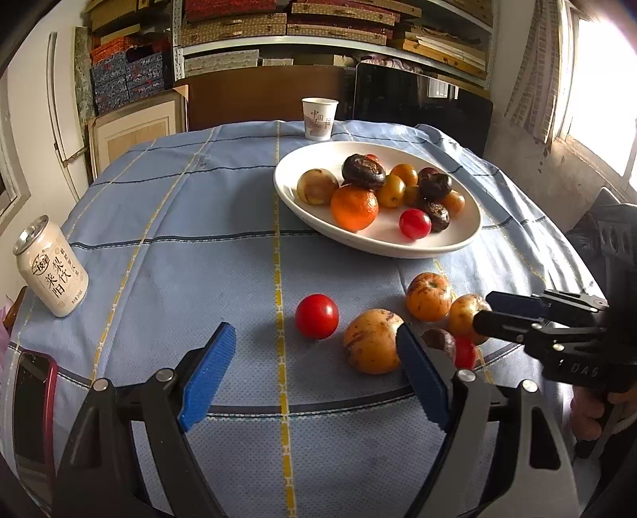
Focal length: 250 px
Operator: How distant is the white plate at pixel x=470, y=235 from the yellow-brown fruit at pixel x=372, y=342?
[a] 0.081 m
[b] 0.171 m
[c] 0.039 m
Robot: [b] 0.171 m
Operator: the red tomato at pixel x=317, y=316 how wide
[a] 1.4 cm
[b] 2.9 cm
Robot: [b] 2.9 cm
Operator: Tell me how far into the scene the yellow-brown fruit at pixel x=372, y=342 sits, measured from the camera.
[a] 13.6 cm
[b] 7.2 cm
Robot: [a] 13.6 cm
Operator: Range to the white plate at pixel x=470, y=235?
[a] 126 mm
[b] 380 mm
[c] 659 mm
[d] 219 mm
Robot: [d] 219 mm
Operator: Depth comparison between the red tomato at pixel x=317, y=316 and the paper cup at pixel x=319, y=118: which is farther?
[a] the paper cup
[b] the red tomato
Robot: [a] the paper cup
